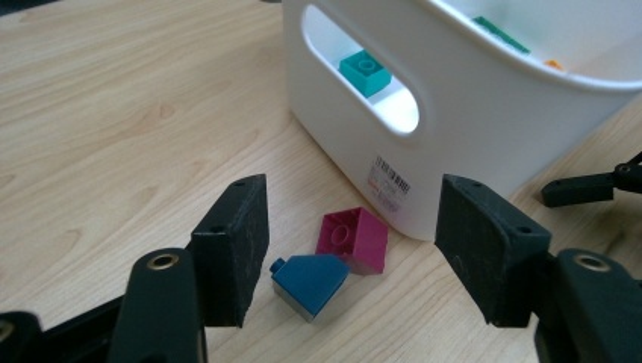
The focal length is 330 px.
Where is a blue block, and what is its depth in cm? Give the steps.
Position in the image: (308, 277)
Edges: (290, 260), (331, 296)
Span in the image = sqrt((331 - 290)**2 + (296 - 260)**2) = 55 px
Real span ~ 2.8 cm
Depth = focal length * real span / span in the image = 330 * 2.8 / 55 = 16.8 cm
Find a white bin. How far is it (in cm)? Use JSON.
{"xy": [477, 114], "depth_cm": 11.1}
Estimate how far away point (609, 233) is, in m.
0.238
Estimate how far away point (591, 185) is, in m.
0.221
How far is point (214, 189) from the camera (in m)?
0.226
